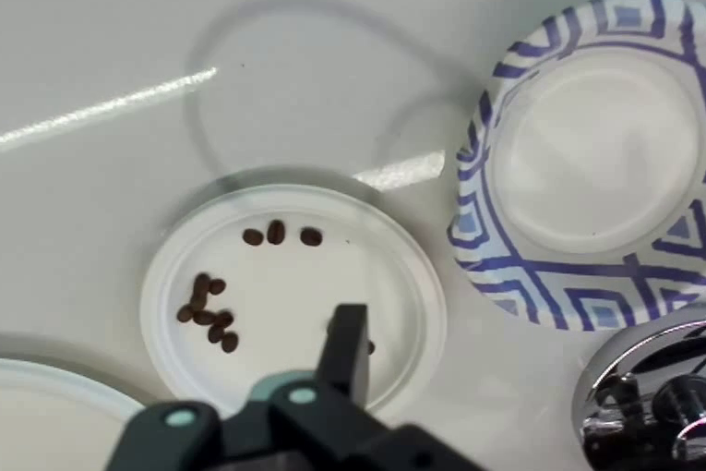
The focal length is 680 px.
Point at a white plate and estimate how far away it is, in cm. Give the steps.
Location: (290, 280)
Opposite edges: (142, 297), (444, 301)
Span in the image = sqrt((444 - 142)**2 + (301 - 297)**2) = 302 px
Real span ~ 14.6 cm
Distance = focal length * real span / span in the image = 680 * 14.6 / 302 = 32.9 cm
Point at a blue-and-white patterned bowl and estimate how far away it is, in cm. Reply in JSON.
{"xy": [565, 282], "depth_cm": 32.5}
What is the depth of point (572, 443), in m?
0.397
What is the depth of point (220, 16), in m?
0.280
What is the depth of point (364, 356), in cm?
14.7
